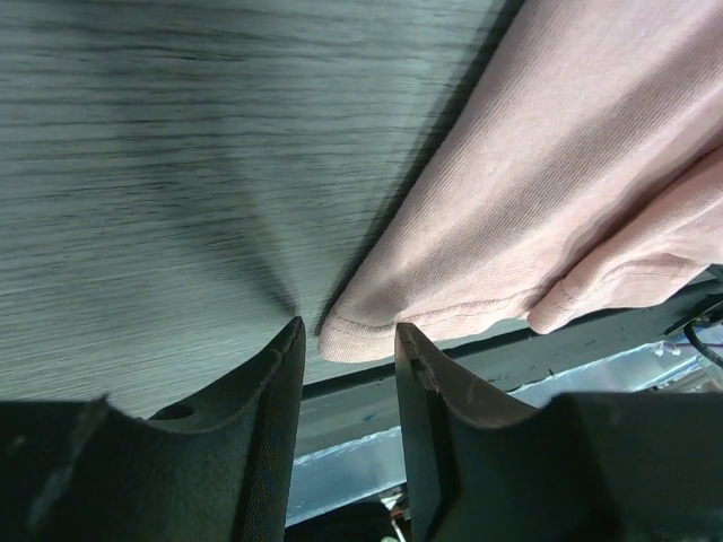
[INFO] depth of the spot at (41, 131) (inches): 3
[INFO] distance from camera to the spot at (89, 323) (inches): 5
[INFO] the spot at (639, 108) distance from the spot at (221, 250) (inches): 4
